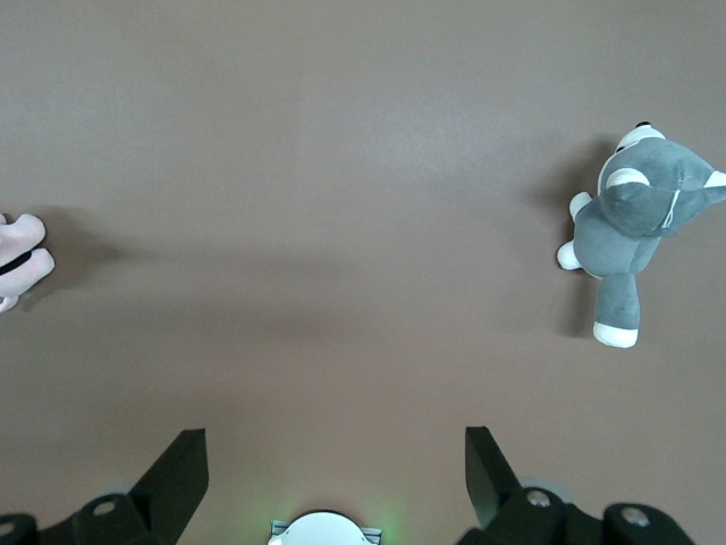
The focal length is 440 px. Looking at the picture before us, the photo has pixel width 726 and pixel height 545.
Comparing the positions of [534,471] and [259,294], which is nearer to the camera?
[259,294]

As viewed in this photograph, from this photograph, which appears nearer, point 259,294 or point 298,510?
point 259,294

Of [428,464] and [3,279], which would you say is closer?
[3,279]

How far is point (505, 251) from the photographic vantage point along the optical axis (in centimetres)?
64.6

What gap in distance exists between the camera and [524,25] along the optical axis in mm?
590

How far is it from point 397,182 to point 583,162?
267 mm

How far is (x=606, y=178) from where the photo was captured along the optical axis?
0.514m

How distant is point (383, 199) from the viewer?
0.633 m

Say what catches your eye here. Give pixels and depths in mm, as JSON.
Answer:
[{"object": "grey-and-white husky plush", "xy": [635, 223], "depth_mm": 508}]

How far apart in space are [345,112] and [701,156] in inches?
20.06

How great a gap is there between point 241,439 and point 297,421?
0.098 m

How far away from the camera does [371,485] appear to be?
0.717m

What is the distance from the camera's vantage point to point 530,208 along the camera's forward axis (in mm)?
635

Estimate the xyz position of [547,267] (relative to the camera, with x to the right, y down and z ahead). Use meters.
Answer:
(0.270, -0.010, 0.650)

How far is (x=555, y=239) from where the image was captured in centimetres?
64.3

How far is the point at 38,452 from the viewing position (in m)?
0.708

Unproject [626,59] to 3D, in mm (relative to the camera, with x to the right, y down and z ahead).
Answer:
(358, -295, 597)

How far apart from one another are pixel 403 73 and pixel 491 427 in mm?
550
